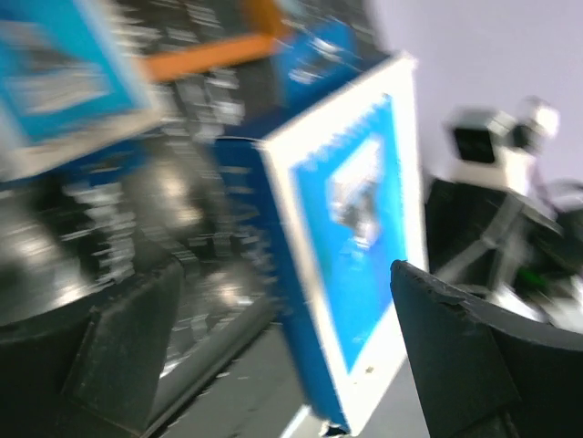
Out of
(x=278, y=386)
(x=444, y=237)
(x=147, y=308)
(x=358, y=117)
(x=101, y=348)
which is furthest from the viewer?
(x=278, y=386)

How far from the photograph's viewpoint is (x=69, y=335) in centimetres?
7.1

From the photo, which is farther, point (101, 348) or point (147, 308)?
point (147, 308)

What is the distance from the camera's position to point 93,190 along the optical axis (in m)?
0.291

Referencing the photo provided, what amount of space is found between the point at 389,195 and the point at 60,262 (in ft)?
0.816

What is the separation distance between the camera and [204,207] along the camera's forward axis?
0.364 m

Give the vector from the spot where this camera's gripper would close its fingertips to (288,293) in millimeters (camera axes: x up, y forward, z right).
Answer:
(-13, 13, 0)

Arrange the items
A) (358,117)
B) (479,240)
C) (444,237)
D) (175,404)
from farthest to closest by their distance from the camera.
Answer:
(175,404)
(444,237)
(479,240)
(358,117)

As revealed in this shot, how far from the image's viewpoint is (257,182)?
133 millimetres

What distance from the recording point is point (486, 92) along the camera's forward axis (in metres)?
0.622

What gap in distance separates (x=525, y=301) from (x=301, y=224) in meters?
0.326

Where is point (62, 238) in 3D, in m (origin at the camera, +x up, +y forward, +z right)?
(-0.013, 0.273, -0.179)

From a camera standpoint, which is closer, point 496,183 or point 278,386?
point 496,183

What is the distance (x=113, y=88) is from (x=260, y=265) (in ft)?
0.601

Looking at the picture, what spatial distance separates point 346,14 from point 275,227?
54.5 cm

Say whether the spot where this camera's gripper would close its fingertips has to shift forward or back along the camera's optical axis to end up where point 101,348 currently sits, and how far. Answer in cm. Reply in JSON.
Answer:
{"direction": "back", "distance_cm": 6.6}

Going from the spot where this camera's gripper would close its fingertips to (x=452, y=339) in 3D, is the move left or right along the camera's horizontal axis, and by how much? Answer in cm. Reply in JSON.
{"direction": "right", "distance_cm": 4.5}

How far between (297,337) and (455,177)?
21.6 centimetres

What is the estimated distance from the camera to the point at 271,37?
1.369ft

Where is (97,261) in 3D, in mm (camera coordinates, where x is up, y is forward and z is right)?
(-32, 290, -161)

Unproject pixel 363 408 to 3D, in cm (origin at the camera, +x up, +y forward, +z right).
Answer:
(-11.5, 21.8, 4.3)

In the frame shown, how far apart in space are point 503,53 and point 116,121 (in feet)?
2.016

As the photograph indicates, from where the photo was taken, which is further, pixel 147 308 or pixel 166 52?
pixel 166 52

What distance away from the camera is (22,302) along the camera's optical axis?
254 mm

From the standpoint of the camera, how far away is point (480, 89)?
625mm

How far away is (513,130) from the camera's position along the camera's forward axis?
0.267 m

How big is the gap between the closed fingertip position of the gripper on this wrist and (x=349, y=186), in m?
0.051
